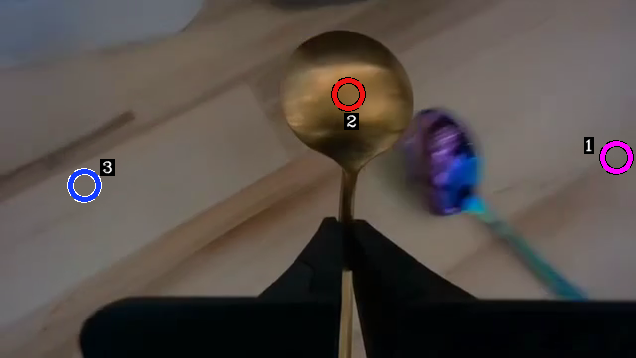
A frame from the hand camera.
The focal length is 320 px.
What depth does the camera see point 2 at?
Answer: 3.6 inches
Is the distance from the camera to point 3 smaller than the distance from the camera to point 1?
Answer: yes
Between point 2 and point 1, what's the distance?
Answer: 8.0 inches
